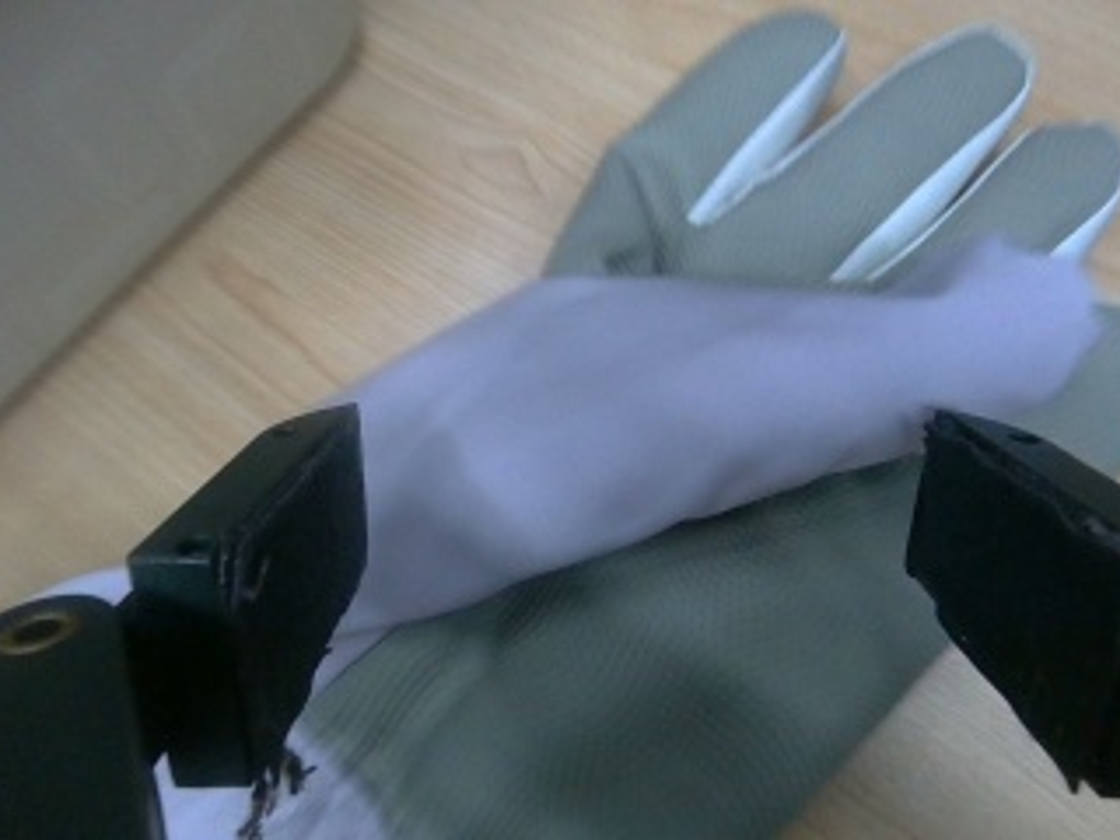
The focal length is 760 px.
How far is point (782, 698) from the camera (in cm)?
12.5
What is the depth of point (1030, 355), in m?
0.099
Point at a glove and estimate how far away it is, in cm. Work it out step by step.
Pixel: (642, 698)
Endpoints: (537, 287), (940, 650)
Apparent size = √((940 − 537)² + (650 − 287)²) = 542 px
Physical size ≈ 8.9 cm
Distance = focal length × physical size / apparent size = 760 × 8.9 / 542 = 12.5 cm
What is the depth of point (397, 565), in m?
0.101
